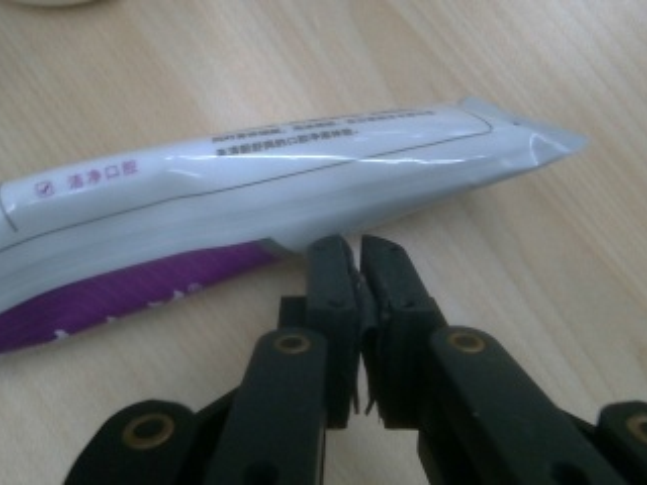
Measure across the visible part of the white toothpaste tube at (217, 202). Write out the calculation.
True span ≈ 3.3 cm
Endpoints: (201, 140), (236, 271)
Span in the image = √((236 − 201)² + (271 − 140)²) = 136 px
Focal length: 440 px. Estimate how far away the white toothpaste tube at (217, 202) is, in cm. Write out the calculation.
Depth = focal length × true span ÷ span in the image = 440 × 3.3 ÷ 136 = 10.7 cm
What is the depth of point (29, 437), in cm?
10.6
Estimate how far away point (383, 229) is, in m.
0.13
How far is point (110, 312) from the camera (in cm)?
10.7
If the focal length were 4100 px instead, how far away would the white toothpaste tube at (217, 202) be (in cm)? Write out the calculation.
Depth = focal length × true span ÷ span in the image = 4100 × 3.3 ÷ 136 = 99.5 cm
